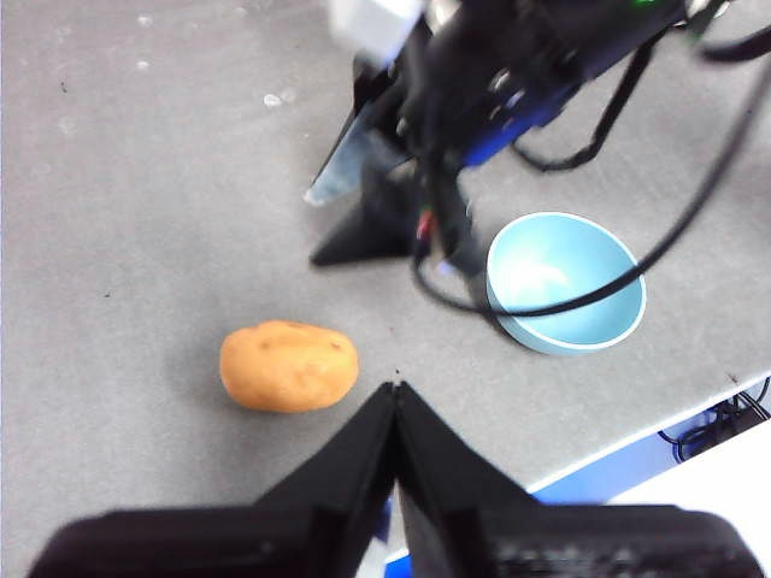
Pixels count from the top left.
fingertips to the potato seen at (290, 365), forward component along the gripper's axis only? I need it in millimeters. 206 millimeters
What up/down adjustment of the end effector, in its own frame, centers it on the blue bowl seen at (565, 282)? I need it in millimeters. 85 millimeters down
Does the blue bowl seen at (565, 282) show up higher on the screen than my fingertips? Yes
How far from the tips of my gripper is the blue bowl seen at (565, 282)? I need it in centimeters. 36.9 centimeters
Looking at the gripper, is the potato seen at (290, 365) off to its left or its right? Left
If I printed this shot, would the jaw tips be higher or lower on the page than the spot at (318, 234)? Lower
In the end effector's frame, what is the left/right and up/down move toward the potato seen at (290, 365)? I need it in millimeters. 67 millimeters left; 97 millimeters down
